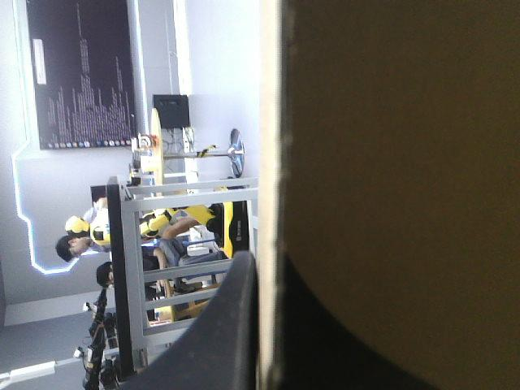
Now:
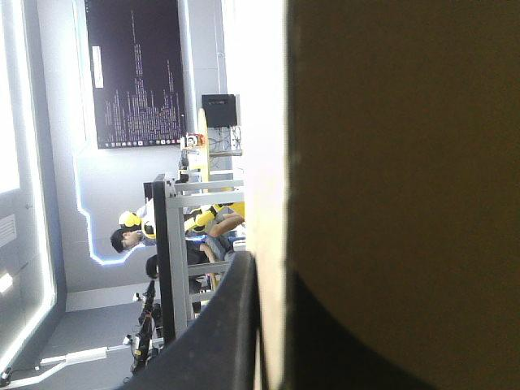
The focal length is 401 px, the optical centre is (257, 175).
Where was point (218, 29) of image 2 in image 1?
[170, 28]
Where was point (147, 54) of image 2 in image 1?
[94, 50]
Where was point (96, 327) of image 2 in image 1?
[39, 340]
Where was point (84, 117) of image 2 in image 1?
[24, 116]
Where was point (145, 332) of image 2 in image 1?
[98, 343]
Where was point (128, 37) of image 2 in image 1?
[73, 33]
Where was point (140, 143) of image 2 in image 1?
[86, 144]
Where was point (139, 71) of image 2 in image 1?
[85, 68]
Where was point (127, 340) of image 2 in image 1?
[78, 352]
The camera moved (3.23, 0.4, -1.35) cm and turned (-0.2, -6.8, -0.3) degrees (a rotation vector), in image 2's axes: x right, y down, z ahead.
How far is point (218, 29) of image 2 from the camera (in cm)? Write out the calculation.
Match in image 1: (170, 28)
Lens distortion: small
With the camera's turn undone = (170, 28) rotated by (0.2, 6.8, 0.3) degrees = (219, 29)
Parallax in x = 219 - 218 = 1 px, too small to triangulate
Estimated depth ≈ 715.0 cm
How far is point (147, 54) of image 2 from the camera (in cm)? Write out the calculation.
Match in image 1: (94, 50)
Lens distortion: small
With the camera's turn undone = (94, 50) rotated by (0.2, 6.8, 0.3) degrees = (148, 53)
Parallax in x = 148 - 147 = 1 px, too small to triangulate
Estimated depth ≈ 690.3 cm
